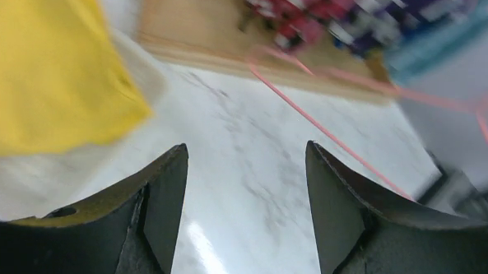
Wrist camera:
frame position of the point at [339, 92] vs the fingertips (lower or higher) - higher
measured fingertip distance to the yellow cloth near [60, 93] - 303 mm
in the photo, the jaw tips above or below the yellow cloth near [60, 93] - below
